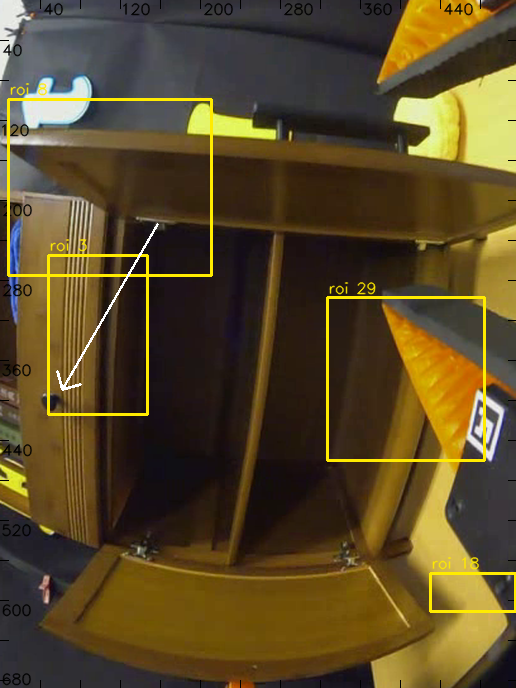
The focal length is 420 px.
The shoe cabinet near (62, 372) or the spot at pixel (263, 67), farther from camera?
the spot at pixel (263, 67)
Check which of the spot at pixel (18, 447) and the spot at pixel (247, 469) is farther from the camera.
the spot at pixel (18, 447)
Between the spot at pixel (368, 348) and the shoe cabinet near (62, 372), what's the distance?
66.8 cm
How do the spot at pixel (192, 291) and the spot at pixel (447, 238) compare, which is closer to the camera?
the spot at pixel (447, 238)
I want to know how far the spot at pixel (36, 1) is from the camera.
75.3 cm
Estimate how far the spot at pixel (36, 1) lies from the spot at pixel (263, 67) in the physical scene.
91.5 cm
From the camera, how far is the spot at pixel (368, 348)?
85.8 cm
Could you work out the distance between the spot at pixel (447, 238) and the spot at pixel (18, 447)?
101.7 cm
